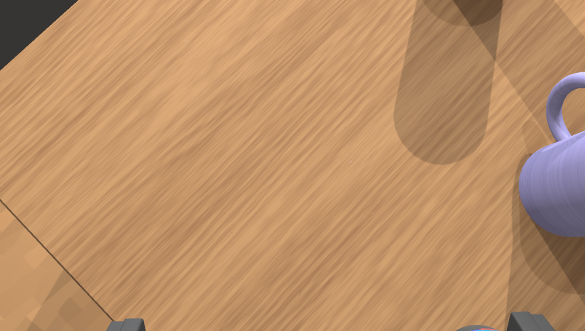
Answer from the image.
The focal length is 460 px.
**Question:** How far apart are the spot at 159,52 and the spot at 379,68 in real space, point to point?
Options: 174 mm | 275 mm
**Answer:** 174 mm

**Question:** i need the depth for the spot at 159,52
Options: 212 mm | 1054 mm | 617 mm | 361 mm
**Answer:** 361 mm

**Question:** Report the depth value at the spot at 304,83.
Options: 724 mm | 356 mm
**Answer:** 356 mm

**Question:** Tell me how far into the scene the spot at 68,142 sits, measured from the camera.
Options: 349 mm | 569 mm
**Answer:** 349 mm

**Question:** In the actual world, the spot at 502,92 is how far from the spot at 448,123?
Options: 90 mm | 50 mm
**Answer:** 50 mm

